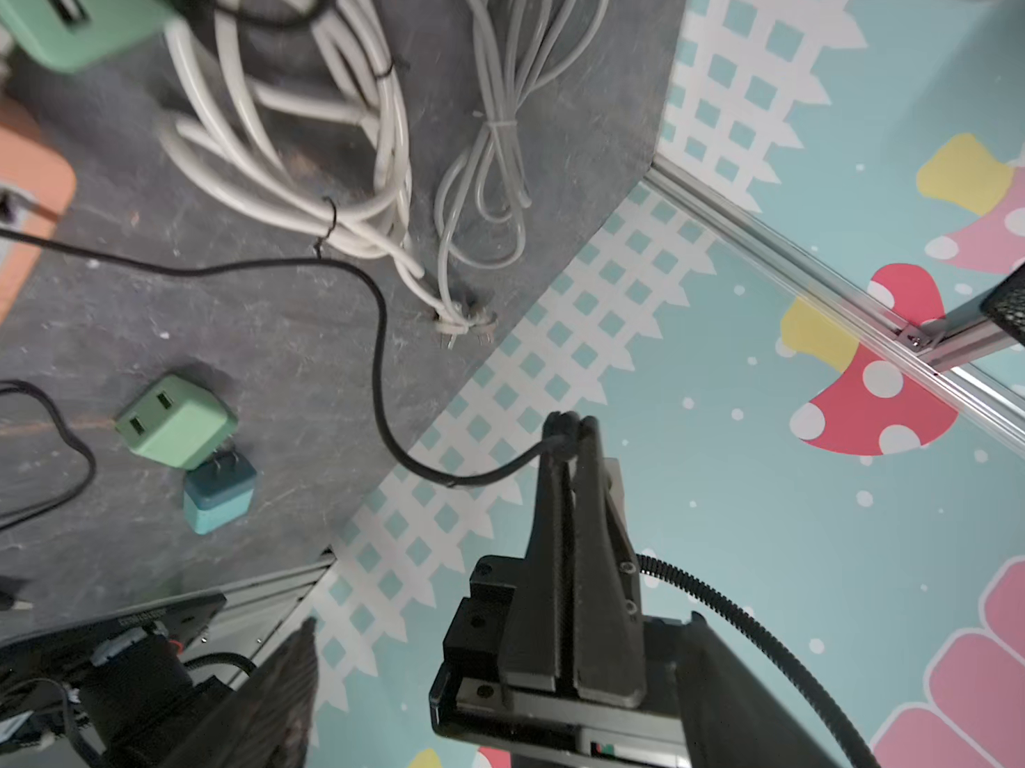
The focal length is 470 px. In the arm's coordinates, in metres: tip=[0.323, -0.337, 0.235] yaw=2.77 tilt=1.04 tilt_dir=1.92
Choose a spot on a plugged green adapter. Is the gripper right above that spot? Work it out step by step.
Plugged green adapter: at (177, 423)
Spot straight below the gripper: (42, 174)
Offset right in the picture ≈ -0.045 m (measured in the arm's xy plane; from this camera angle, the point appears right of the landing spot)
Offset up in the picture ≈ -0.136 m
Picture right, in the arm's axes = (cos(yaw), sin(yaw)) = (cos(2.77), sin(2.77)) = (-0.932, 0.363)
Picture up, in the arm's axes = (-sin(yaw), cos(yaw)) = (-0.363, -0.932)
Move = offset right × picture right + offset up × picture up = -0.045 × (-0.932, 0.363) + (-0.136) × (-0.363, -0.932) = (0.091, 0.110) m
Target = tip + move = (0.323, -0.337) + (0.091, 0.110) = (0.414, -0.227) m
Distance to move = √(0.091² + 0.110²) = 0.143 m
Lined up (within 0.02 m)? 0.143 ≥ 0.02, so no
